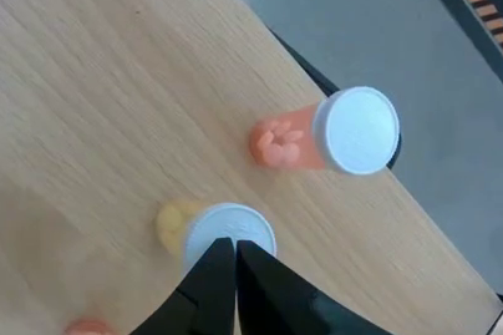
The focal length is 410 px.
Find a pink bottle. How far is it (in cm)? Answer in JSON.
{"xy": [336, 135], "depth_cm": 11.3}
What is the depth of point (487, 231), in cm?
152.6
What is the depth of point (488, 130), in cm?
149.3
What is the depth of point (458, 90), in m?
1.440
